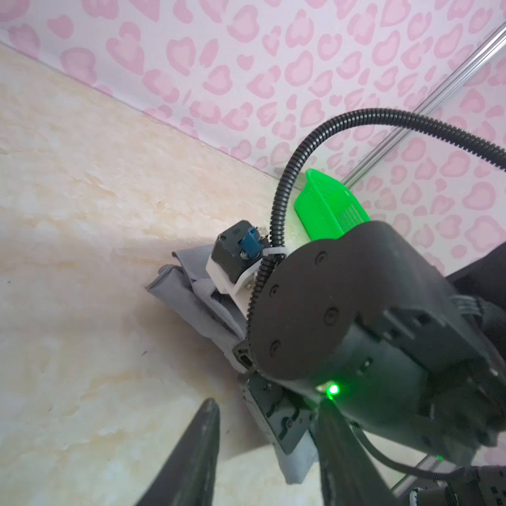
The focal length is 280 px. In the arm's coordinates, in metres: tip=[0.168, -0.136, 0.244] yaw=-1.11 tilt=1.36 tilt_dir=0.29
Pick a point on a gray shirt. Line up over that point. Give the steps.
Gray shirt: at (192, 302)
Going straight down, the gripper lands: below the image
Error right in the image ~ 0.031 m
Error up in the image ~ 0.162 m
Image right, in the arm's axes = (cos(yaw), sin(yaw)) = (cos(-1.11), sin(-1.11)) = (0.445, -0.896)
Image up, in the arm's axes = (-sin(yaw), cos(yaw)) = (0.896, 0.445)
Move = error right * image right + error up * image up = 0.031 * (0.445, -0.896) + 0.162 * (0.896, 0.445) = (0.159, 0.044) m
Goal = tip + move = (0.168, -0.136) + (0.159, 0.044) = (0.327, -0.092) m
Distance to move = sqrt(0.159**2 + 0.044**2) = 0.165 m
Lined up before the move (within 0.02 m)? 0.165 >= 0.02, so no
